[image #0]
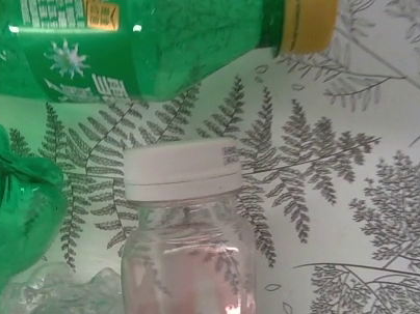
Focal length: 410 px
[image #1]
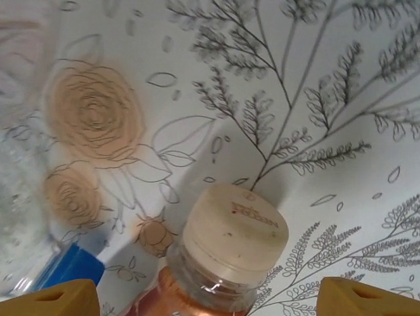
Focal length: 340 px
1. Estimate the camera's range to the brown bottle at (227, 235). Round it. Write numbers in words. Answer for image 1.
Ten centimetres.
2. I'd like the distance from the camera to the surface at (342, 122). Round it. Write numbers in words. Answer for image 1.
Eleven centimetres.
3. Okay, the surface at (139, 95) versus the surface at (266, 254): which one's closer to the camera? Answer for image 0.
The surface at (139, 95).
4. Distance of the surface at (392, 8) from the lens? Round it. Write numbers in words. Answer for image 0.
Seventeen centimetres.
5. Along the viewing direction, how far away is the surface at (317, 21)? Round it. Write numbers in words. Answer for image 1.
Ten centimetres.
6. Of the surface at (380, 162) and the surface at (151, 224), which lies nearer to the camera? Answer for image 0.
The surface at (151, 224).
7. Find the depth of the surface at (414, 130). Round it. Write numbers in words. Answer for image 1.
Ten centimetres.
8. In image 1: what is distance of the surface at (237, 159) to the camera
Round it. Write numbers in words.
Twelve centimetres.
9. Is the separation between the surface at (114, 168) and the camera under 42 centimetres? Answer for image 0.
Yes.
